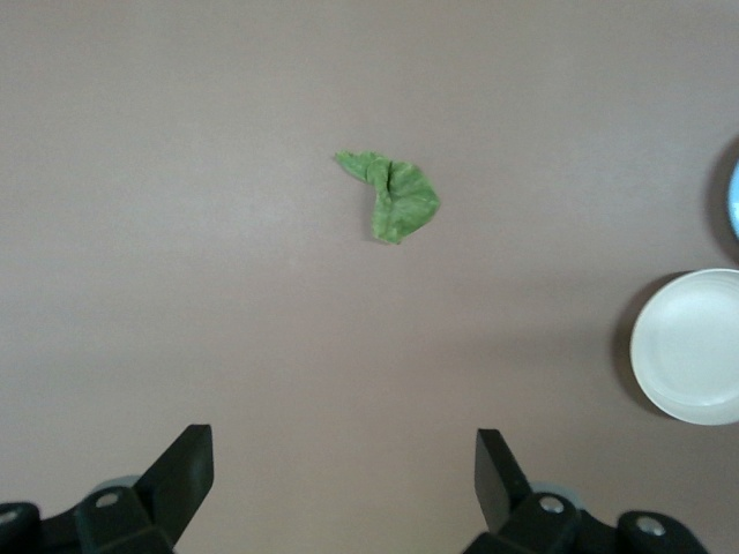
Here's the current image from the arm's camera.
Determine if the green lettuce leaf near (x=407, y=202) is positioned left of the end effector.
No

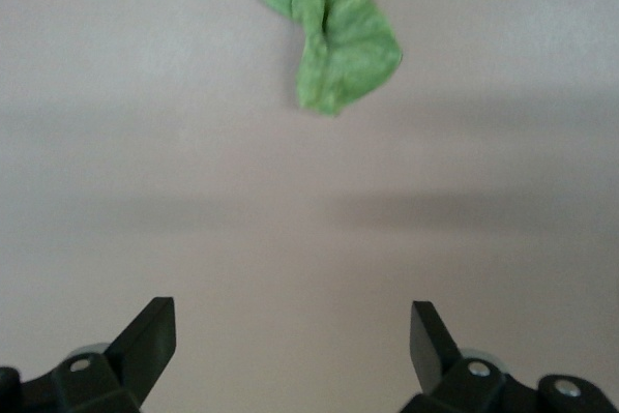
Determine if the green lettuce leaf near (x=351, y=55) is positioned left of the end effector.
No

